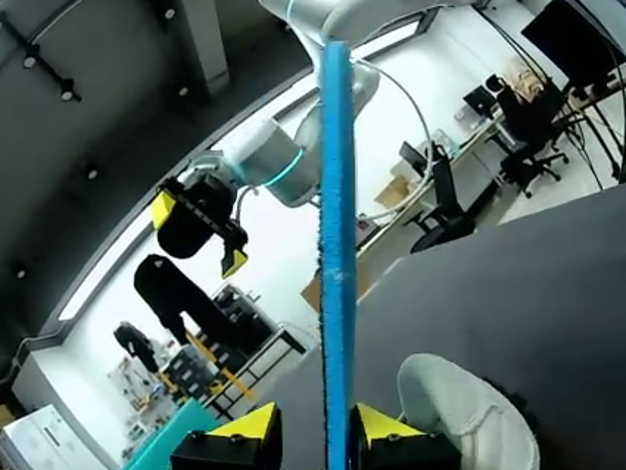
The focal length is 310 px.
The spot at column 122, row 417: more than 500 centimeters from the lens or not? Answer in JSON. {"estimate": false}
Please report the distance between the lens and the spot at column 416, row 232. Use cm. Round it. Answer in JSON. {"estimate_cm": 316}
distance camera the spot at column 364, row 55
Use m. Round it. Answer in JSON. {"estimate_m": 3.66}
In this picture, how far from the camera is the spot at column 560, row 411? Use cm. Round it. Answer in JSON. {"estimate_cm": 13}
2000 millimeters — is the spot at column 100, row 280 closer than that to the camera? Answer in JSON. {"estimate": false}
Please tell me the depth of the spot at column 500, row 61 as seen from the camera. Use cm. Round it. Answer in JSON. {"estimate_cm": 377}
